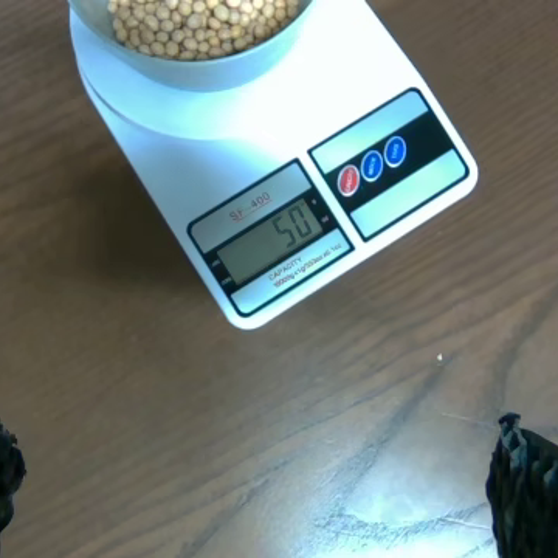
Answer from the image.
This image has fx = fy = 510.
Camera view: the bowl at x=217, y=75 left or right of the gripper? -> Looks like left.
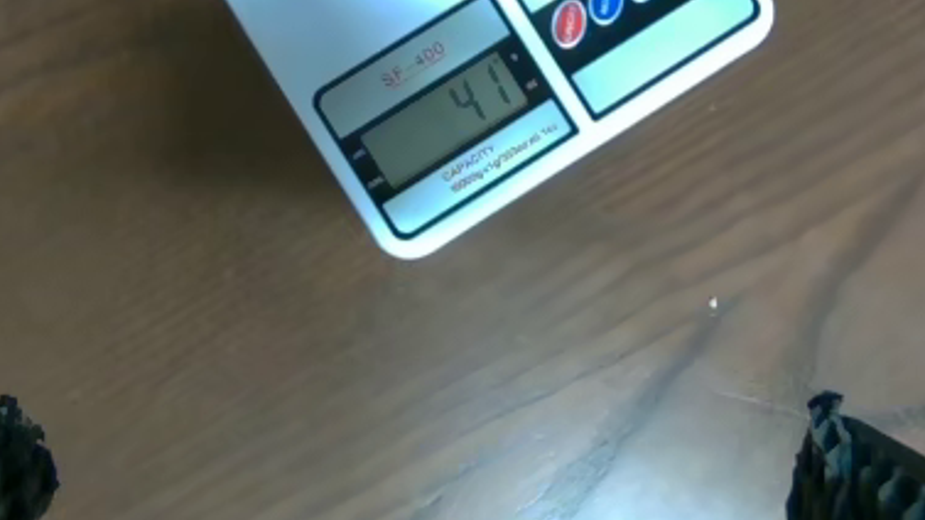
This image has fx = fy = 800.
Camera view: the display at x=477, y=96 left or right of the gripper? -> Looks like right.
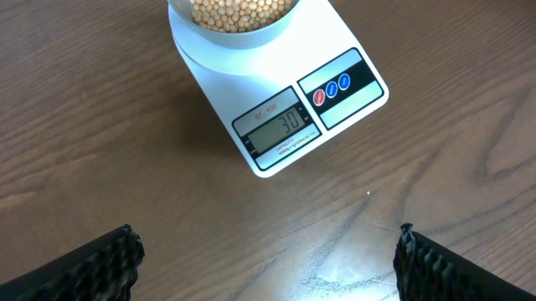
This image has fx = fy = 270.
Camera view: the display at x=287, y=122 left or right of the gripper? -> Looks like right.
